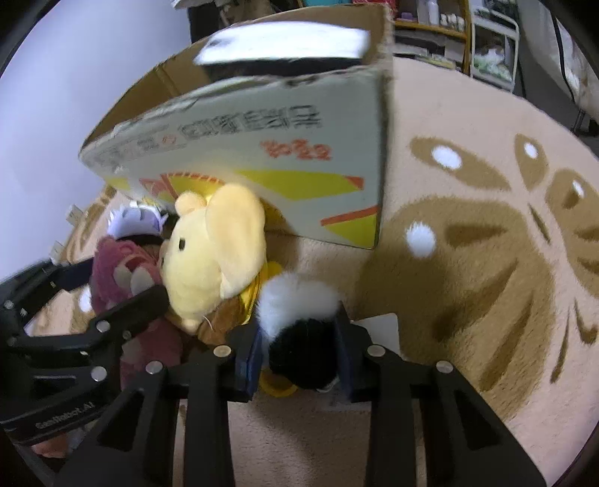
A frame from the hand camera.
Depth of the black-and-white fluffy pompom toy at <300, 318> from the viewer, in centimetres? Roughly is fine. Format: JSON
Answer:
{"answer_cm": 10}
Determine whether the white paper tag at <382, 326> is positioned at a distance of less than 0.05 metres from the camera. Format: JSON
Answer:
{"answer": false}
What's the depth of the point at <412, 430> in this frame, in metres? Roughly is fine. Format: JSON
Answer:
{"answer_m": 0.04}
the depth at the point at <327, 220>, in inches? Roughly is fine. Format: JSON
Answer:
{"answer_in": 5}
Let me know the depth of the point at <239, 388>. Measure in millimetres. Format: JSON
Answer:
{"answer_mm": 64}
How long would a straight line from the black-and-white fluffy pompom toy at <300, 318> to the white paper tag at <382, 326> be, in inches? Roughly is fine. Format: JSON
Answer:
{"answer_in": 2}
